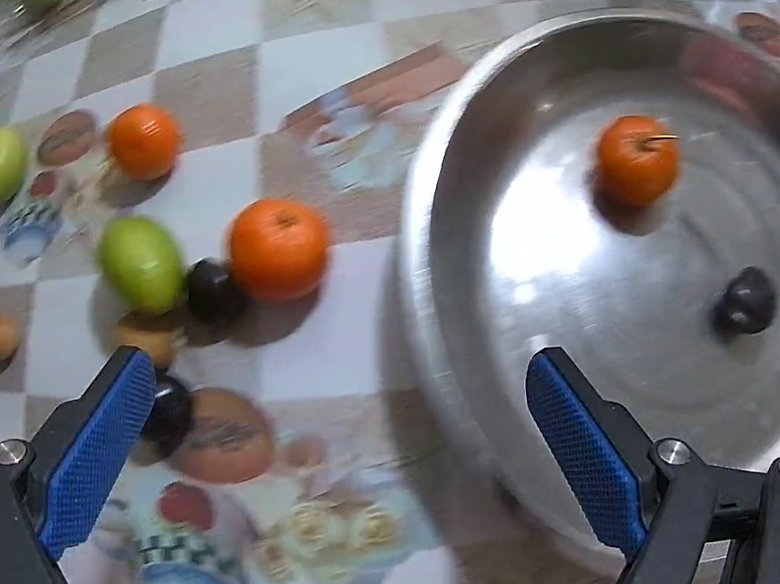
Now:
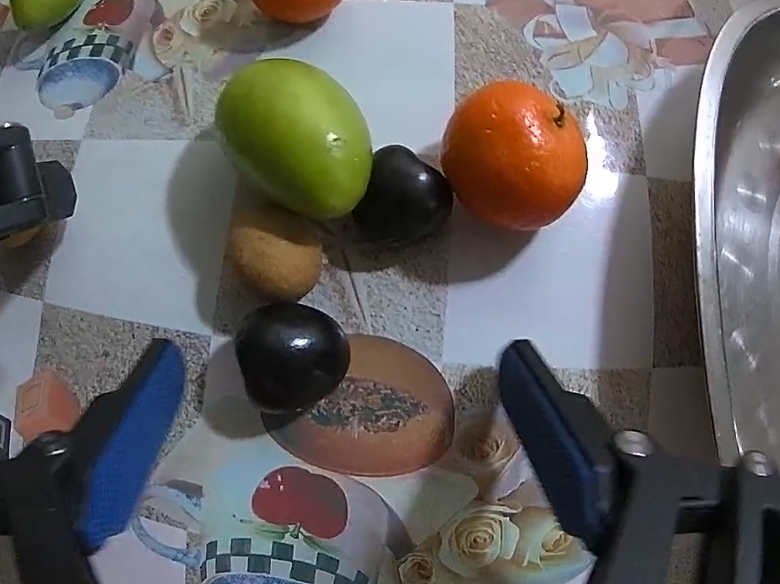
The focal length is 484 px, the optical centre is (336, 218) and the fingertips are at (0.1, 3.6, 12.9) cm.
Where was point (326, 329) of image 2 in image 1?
[171, 384]
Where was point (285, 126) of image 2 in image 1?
[120, 263]
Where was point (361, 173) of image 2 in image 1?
[170, 283]
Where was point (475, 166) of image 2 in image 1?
[235, 266]
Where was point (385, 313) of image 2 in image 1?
[221, 371]
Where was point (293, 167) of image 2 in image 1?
[127, 287]
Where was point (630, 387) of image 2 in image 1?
[415, 403]
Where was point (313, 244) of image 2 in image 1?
[164, 332]
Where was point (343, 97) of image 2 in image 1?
[159, 234]
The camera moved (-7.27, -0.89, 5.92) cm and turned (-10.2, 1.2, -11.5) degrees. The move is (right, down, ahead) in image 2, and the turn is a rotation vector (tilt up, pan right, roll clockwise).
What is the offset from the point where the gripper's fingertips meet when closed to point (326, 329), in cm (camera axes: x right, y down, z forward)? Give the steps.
Same point in image 1: (171, 384)
Lens distortion: too large to triangulate
Estimated depth ≈ 11.6 cm
Right of the camera = (x - centre x) * depth / focal length = (326 - 336) * 11.6 / 484 = -0.2 cm
Down from the camera = (y - centre y) * depth / focal length = (329 - 218) * 11.6 / 484 = 2.7 cm
Offset = (right, down, depth) - fingertips = (-0.2, 2.7, 11.6) - (0.1, 3.6, 12.9) = (-0.3, -0.9, -1.3) cm
Would the fingertips close on that exact spot? maybe
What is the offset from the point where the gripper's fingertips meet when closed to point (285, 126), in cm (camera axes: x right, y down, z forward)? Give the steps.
Same point in image 1: (120, 263)
Lens distortion: too large to triangulate
Estimated depth ≈ 11.0 cm
Right of the camera = (x - centre x) * depth / focal length = (285 - 336) * 11.0 / 484 = -1.2 cm
Down from the camera = (y - centre y) * depth / focal length = (126 - 218) * 11.0 / 484 = -2.1 cm
Offset = (right, down, depth) - fingertips = (-1.2, -2.1, 11.0) - (0.1, 3.6, 12.9) = (-1.3, -5.7, -1.9) cm
Would the fingertips close on that exact spot? no
